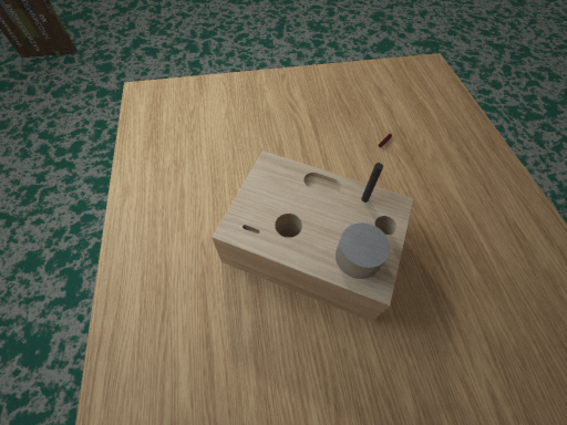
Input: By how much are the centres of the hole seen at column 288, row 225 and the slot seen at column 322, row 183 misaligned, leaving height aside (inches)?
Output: 3 inches
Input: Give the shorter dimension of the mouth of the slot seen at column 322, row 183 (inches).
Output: 1 inch
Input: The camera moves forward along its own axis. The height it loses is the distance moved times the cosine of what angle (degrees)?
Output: 32 degrees
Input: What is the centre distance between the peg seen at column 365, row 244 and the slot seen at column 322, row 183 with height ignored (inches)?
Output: 4 inches
